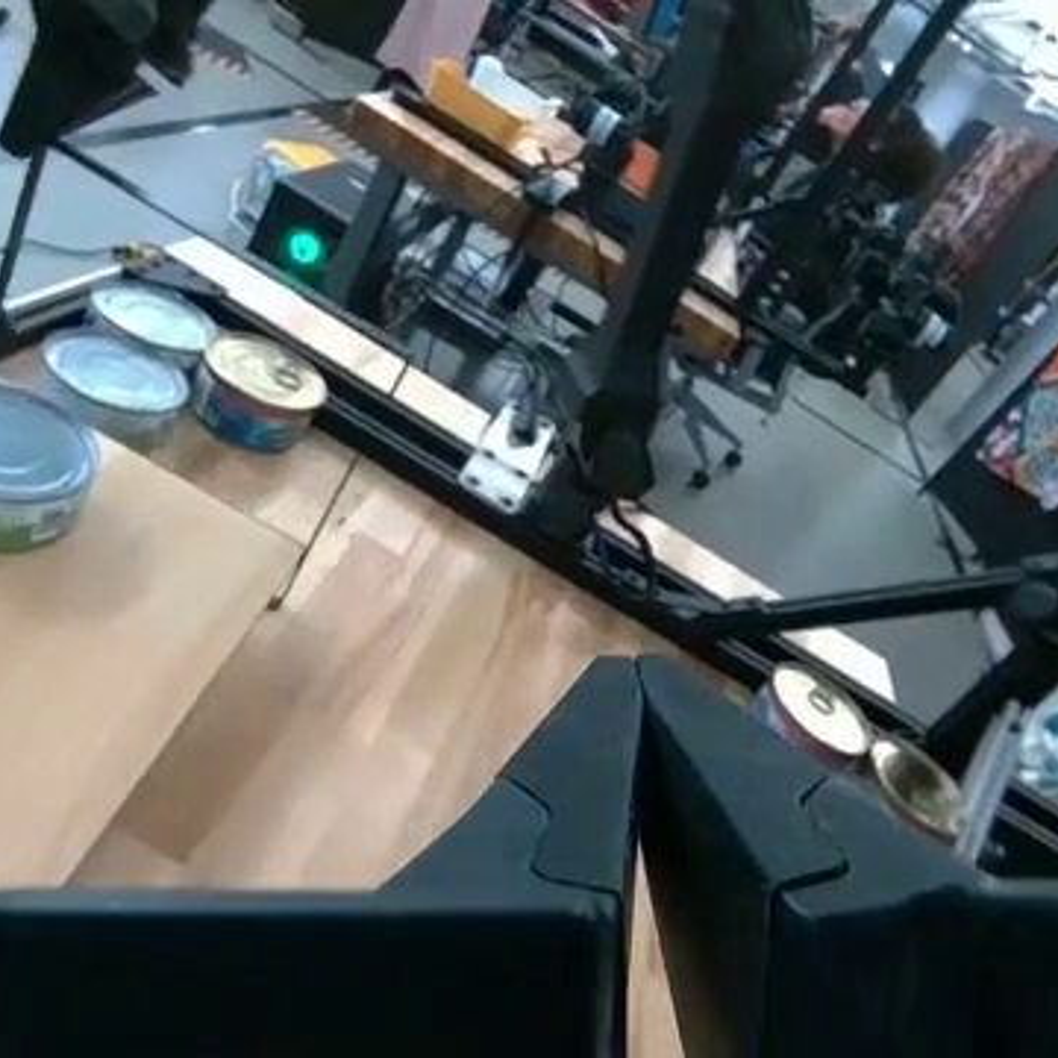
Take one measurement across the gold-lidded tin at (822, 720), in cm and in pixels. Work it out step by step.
Physical size ≈ 8.7 cm
Opposite edges: (765, 685), (868, 749)
Size in the image = sqrt((868 - 765)^2 + (749 - 685)^2) = 121 px
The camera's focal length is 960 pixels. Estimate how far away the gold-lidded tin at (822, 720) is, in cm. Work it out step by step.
Distance = focal length * physical size / size in the image = 960 * 8.7 / 121 = 69.0 cm
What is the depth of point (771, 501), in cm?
354.6
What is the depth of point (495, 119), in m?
1.839
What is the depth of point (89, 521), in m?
0.465
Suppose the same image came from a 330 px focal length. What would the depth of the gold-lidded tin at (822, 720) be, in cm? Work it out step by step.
Distance = focal length * physical size / size in the image = 330 * 8.7 / 121 = 23.7 cm
